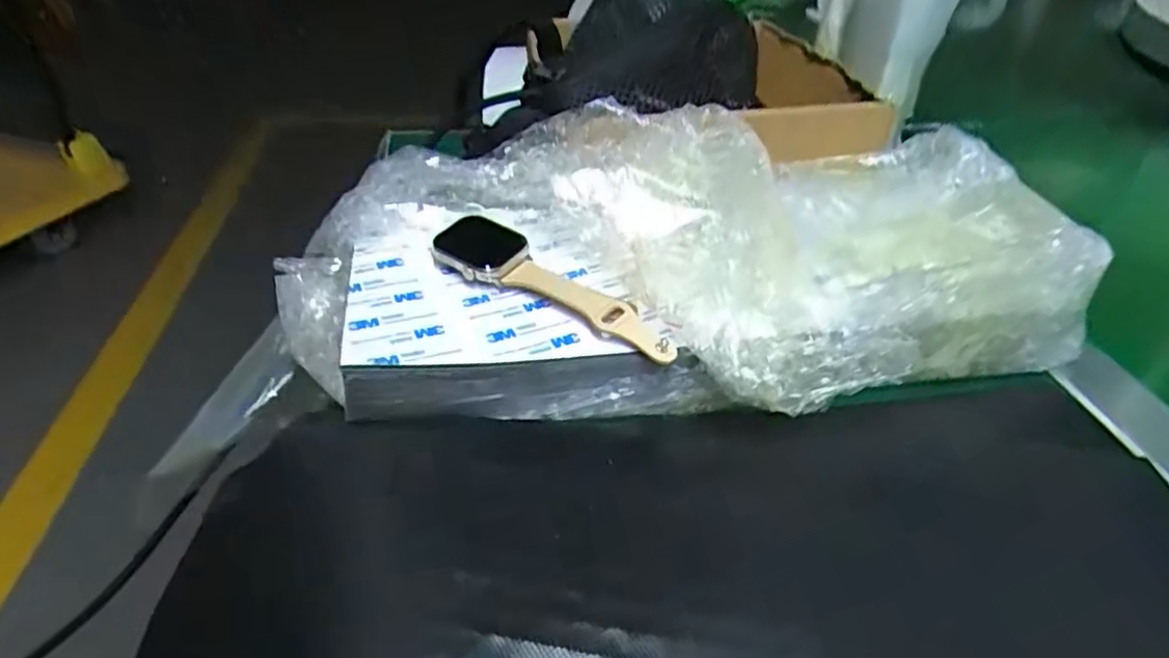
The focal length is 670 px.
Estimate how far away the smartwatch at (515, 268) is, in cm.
30.9
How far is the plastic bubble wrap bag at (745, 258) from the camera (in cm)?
32.5
